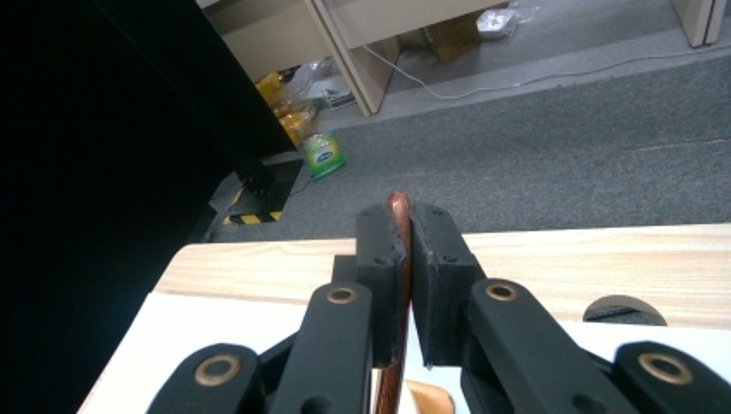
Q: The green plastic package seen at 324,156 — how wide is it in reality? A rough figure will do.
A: 0.16 m
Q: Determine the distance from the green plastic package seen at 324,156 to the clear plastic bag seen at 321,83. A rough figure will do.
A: 0.63 m
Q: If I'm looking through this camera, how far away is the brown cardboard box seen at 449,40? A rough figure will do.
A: 1.74 m
